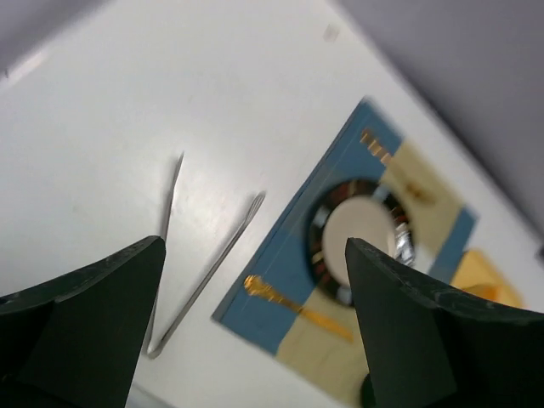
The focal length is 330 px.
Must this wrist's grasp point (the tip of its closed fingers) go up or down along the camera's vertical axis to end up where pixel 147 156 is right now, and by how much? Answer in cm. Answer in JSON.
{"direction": "up", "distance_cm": 8.7}

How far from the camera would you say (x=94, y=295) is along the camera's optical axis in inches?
3.66

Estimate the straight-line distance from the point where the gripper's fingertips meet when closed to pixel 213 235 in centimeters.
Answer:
35.0

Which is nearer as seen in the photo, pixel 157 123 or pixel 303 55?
pixel 157 123

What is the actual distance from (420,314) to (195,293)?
1.407 feet

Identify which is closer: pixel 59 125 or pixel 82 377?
pixel 82 377

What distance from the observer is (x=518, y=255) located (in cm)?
76.4

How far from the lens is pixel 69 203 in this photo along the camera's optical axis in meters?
0.423

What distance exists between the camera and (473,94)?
63.3cm

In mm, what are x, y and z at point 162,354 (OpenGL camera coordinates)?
(-139, -200, -449)

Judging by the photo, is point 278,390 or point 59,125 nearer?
point 59,125

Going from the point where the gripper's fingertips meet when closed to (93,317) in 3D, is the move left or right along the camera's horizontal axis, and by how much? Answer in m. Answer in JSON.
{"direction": "left", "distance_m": 0.043}

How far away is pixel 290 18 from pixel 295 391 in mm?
620

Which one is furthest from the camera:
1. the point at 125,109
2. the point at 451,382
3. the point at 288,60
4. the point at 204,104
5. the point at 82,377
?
the point at 288,60

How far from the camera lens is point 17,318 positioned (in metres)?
0.065

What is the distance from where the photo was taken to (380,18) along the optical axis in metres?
0.607

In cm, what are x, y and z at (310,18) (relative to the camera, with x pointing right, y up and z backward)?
(8.1, 33.9, -59.5)

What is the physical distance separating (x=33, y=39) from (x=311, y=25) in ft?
1.416

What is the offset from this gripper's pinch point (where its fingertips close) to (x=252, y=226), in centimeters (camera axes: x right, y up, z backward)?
(-1.5, -1.3, -36.6)

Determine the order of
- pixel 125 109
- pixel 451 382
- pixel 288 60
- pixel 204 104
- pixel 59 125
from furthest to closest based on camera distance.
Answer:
pixel 288 60
pixel 204 104
pixel 125 109
pixel 59 125
pixel 451 382

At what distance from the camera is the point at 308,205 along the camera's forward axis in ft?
1.818

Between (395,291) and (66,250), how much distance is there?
1.425 ft

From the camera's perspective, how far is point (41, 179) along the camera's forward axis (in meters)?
0.413

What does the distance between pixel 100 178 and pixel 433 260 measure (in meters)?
0.608

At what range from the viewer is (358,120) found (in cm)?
61.4

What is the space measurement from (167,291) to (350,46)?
539 millimetres

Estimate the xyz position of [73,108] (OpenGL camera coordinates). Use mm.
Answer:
(-252, 130, -434)
